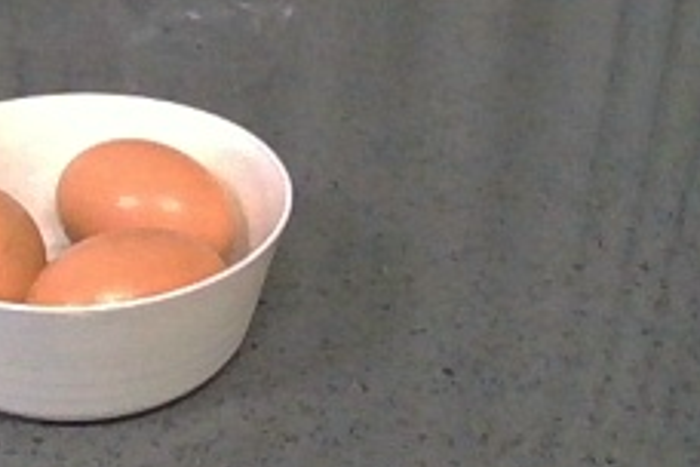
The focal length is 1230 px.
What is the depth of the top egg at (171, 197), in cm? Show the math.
Physical span ≈ 5.2 cm
Opposite edges: (60, 182), (234, 206)
Span in pixels = √((234 - 60)² + (206 - 182)²) = 176 px
Distance = focal length × physical span / span in pixels = 1230 × 5.2 / 176 = 36.3 cm
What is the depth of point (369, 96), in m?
0.499
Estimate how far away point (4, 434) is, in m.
0.317
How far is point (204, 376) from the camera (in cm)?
32.5
